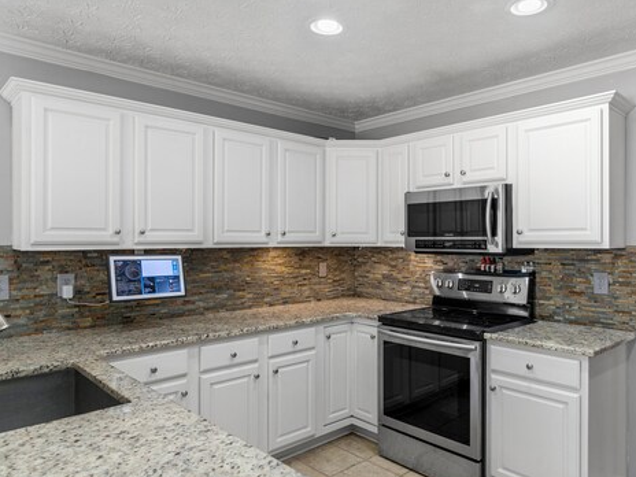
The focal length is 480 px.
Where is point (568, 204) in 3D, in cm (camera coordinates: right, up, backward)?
(141, 19, -269)

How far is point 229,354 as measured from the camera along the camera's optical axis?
2.79 meters

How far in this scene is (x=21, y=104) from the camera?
240 centimetres

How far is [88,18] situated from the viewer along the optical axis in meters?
2.35

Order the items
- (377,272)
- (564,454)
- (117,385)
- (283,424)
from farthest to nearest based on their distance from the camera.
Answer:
(377,272) > (283,424) > (564,454) > (117,385)

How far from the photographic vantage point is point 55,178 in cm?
246

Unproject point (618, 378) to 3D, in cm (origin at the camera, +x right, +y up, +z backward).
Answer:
(167, -78, -261)

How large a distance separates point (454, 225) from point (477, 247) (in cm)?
22

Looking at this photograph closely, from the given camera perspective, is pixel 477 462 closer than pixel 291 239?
Yes

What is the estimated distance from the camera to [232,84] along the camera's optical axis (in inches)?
131

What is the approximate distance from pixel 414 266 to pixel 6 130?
2841mm

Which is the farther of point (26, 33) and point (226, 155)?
point (226, 155)

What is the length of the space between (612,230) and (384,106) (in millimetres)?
1936

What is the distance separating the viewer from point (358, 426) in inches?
135

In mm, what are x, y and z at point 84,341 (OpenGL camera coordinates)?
(-1194, -530, -2469)

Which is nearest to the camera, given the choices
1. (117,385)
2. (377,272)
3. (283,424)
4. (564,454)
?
(117,385)

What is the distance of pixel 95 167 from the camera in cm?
257

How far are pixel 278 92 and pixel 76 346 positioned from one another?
2.14 metres

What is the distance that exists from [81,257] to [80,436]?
1805mm

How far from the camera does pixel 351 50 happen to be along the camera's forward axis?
8.90ft

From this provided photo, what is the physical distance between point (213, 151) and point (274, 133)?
51cm

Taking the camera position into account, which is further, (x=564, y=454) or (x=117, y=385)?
(x=564, y=454)

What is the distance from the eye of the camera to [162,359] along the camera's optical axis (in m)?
2.52
